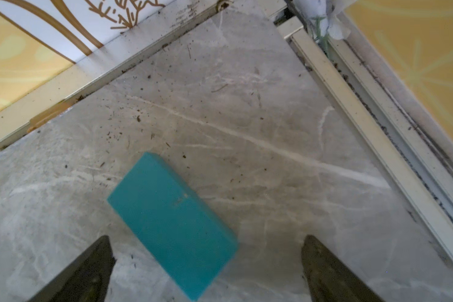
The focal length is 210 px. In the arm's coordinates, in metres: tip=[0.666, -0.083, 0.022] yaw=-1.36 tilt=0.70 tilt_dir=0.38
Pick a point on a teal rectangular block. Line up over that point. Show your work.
Teal rectangular block: pixel (188, 240)
Going straight down, the gripper lands at: (199, 246)
Error right in the image ≈ -0.003 m
Error up in the image ≈ 0.004 m
Image right, in the arm's axes = (cos(yaw), sin(yaw)) = (cos(-1.36), sin(-1.36)) = (0.209, -0.978)
Image up, in the arm's axes = (-sin(yaw), cos(yaw)) = (0.978, 0.209)
Move = error right × image right + error up × image up = -0.003 × (0.209, -0.978) + 0.004 × (0.978, 0.209) = (0.003, 0.004) m
New position = tip + move = (0.666, -0.083) + (0.003, 0.004) = (0.669, -0.079) m
Distance to move = √(0.003² + 0.004²) = 0.005 m
Already lined up (within 0.02 m)? 0.005 < 0.02, so yes
